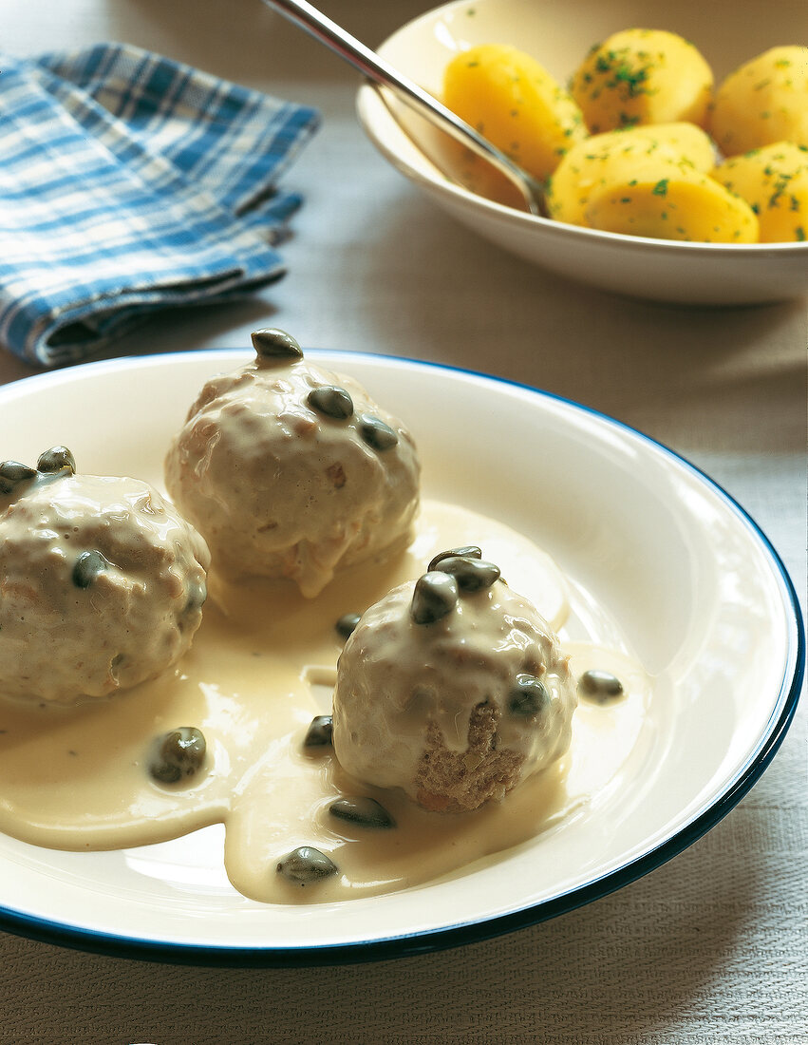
From the look of it, the meatball at column 293, row 470 is 371 millimetres from the camera.
Along the camera's viewing axis, the boiled potato at column 672, row 209 is 464 millimetres out.
From where the picture was taken, the caper at column 363, row 812 is about 333 millimetres away.
